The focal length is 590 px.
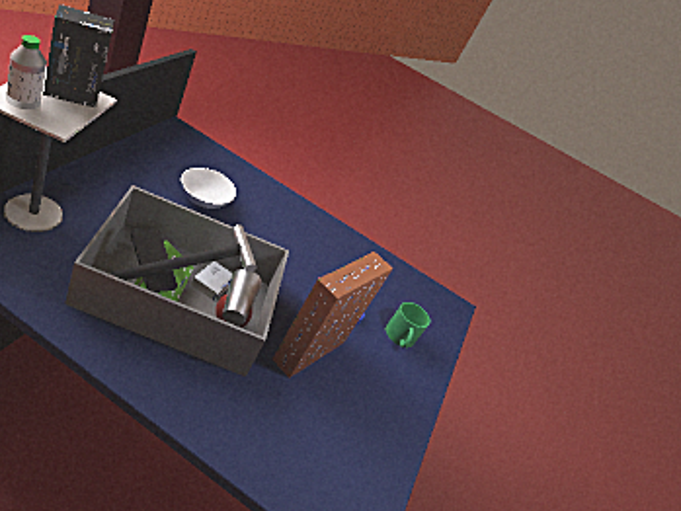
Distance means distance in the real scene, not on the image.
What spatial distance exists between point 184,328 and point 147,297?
0.099 metres

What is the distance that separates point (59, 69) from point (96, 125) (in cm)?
41.8

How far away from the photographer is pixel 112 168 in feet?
5.044

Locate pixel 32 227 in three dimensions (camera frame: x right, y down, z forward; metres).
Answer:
(-0.693, -0.061, 1.257)

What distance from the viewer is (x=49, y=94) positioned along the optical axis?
1.119 meters

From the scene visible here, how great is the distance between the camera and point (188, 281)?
1.356 m

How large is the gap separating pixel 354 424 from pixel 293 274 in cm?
43.1

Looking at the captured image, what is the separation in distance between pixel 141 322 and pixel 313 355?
0.375 m

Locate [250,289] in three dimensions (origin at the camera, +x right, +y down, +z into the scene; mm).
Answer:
(-191, 71, 1224)

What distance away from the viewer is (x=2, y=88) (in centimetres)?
107.6

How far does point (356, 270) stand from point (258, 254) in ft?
0.965

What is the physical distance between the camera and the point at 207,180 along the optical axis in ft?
5.399

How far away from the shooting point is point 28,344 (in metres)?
1.794

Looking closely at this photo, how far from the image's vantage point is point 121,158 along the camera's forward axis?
1586 millimetres

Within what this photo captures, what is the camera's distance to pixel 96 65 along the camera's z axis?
110.1 cm

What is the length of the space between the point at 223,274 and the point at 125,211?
0.276 metres

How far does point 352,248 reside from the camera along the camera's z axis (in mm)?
1744

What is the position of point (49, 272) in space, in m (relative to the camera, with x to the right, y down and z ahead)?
(-0.620, 0.037, 1.201)
